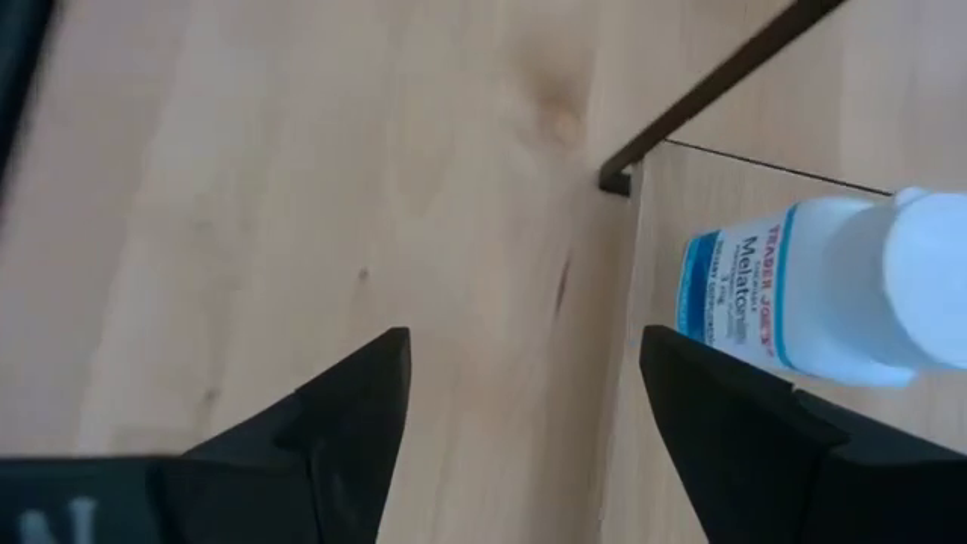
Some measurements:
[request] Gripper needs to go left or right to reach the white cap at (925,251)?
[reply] right
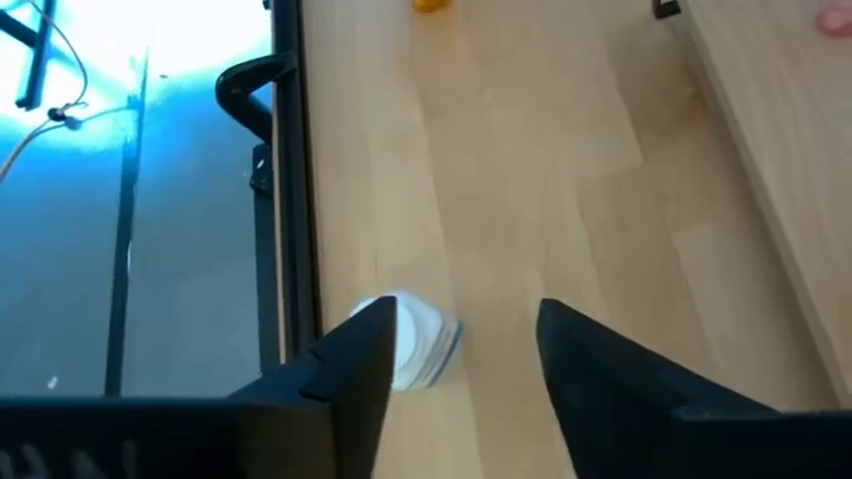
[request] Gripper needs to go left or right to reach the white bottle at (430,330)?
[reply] left
